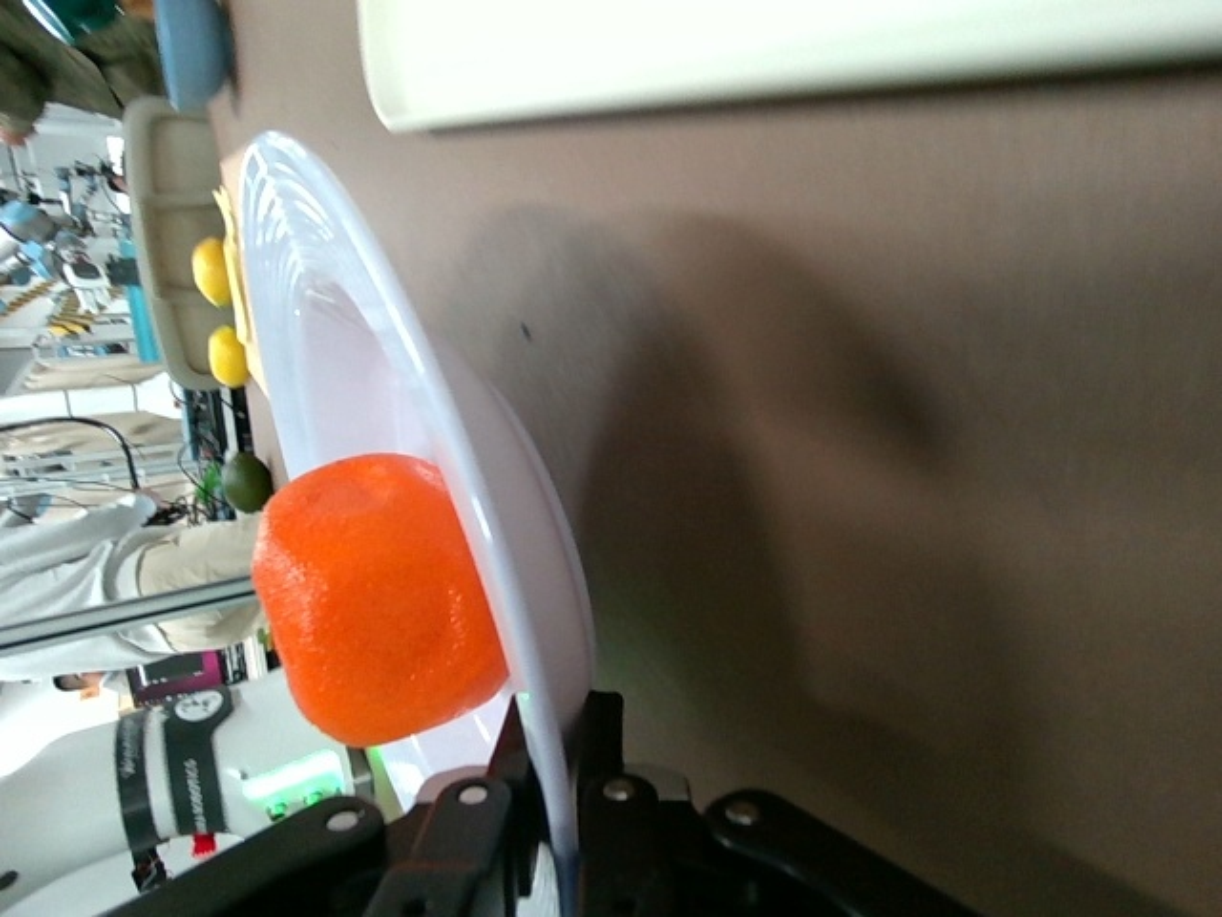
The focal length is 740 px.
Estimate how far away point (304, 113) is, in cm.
47.6
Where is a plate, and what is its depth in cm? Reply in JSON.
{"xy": [358, 377], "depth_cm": 23.1}
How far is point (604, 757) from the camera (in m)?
0.13
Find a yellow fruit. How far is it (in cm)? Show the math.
Position in the image: (226, 354)
Edges: (228, 325), (228, 384)
Size in pixels = 384 - 325 = 59 px
True size ~ 8.0 cm
Depth = focal length * true size / size in pixels = 740 * 8.0 / 59 = 100.3 cm
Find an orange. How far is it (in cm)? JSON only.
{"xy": [367, 581], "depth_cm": 15.3}
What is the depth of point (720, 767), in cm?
17.3
